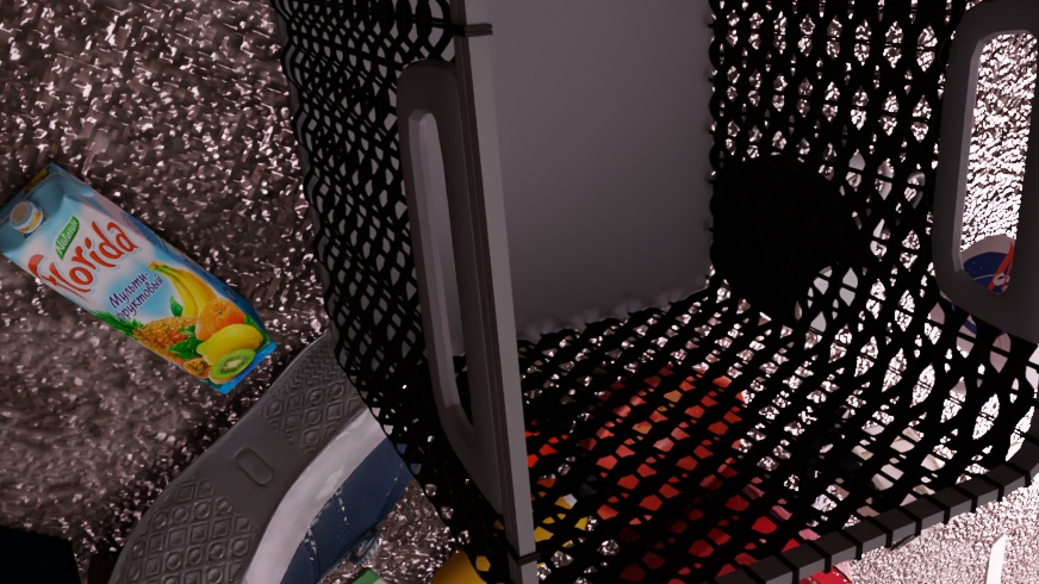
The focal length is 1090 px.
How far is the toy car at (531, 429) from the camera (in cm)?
67.4
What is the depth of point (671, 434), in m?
0.724
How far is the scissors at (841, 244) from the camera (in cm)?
74.4
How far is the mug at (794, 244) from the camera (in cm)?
65.7
